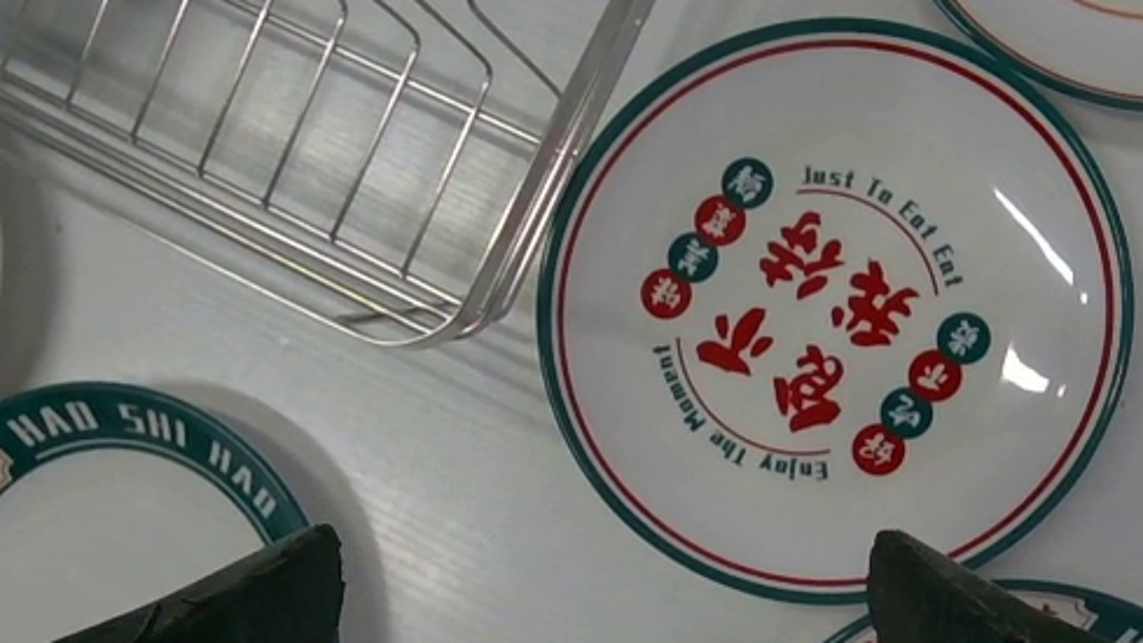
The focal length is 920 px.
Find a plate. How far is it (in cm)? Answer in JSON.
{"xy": [835, 305], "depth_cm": 33.1}
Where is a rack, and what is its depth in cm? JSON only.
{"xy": [295, 64], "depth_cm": 35.8}
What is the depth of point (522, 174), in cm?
34.5
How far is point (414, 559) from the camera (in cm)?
35.6
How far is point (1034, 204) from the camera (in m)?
0.32
